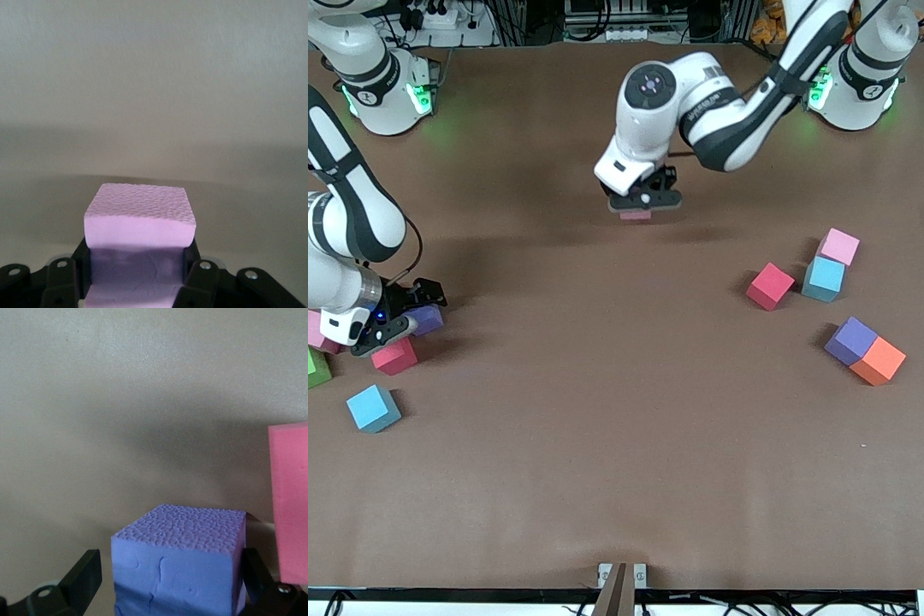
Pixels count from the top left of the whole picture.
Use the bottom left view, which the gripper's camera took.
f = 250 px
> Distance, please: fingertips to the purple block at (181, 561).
~2.3 in
